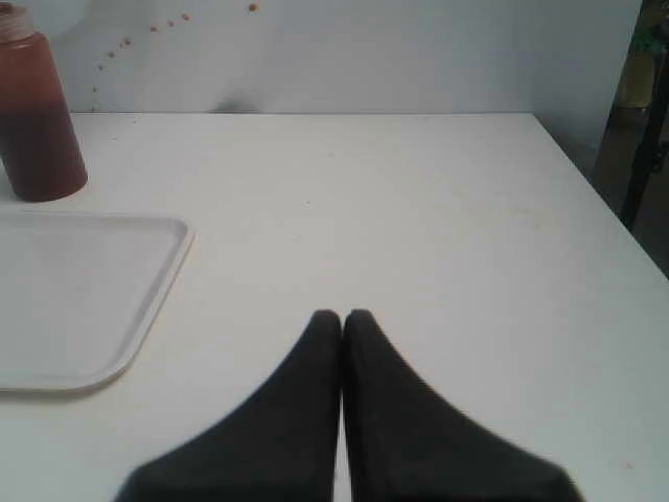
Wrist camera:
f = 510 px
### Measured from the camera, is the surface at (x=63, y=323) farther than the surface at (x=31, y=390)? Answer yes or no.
Yes

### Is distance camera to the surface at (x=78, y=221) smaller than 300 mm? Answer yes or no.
No

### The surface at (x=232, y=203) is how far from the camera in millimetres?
512

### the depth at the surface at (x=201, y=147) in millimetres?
617

